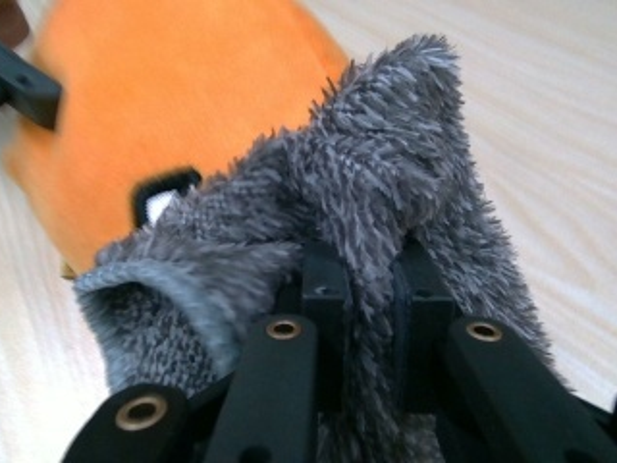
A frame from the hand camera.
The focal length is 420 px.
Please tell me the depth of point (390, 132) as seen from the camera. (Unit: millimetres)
About 90 mm.
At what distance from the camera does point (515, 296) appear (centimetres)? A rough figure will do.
About 10 cm.
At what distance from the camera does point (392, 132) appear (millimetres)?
About 90 mm.
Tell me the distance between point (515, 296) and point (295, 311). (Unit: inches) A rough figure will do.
About 2 in.
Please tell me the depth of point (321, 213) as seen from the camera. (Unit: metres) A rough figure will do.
About 0.09 m.
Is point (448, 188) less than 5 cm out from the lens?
No.
